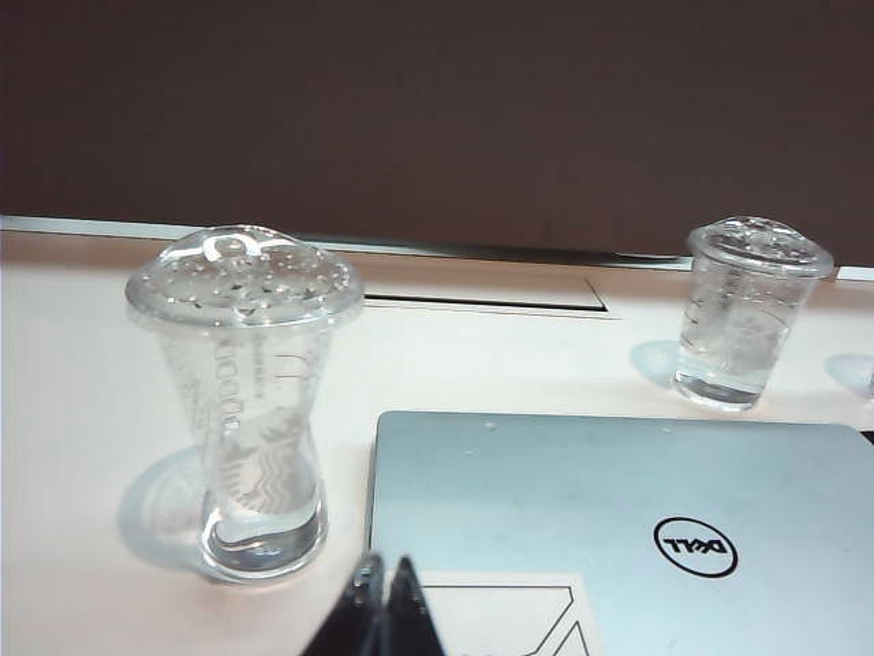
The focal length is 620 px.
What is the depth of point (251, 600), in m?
0.29
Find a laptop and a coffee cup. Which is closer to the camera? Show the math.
Laptop: pixel (616, 533), depth ≈ 31.9 cm
Coffee cup: pixel (251, 409), depth ≈ 24.3 cm
Compare the depths: 24.3 < 31.9
Answer: coffee cup
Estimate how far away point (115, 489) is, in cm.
34.9
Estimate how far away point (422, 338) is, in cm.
54.8
